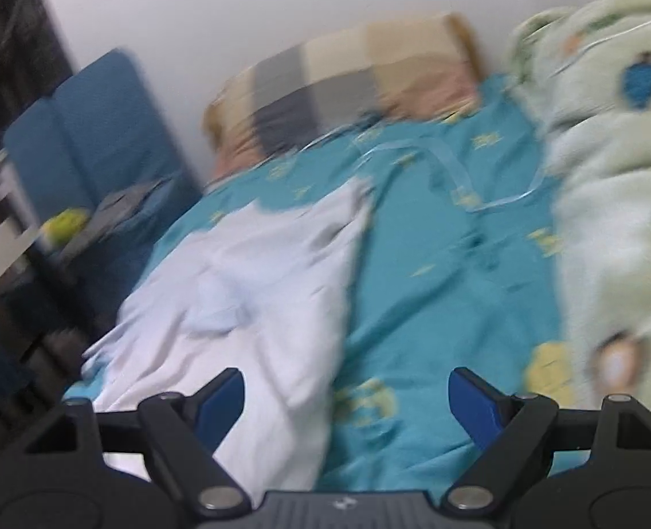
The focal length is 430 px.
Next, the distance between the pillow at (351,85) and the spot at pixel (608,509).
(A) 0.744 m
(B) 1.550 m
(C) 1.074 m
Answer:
C
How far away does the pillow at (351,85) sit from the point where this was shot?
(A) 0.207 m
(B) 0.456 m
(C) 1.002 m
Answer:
C
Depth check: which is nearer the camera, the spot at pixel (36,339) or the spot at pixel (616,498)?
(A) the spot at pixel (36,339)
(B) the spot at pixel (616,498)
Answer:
B
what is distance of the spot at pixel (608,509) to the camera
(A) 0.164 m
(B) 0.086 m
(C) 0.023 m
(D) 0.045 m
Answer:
D
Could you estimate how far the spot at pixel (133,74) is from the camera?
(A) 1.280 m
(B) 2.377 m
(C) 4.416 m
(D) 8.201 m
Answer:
A
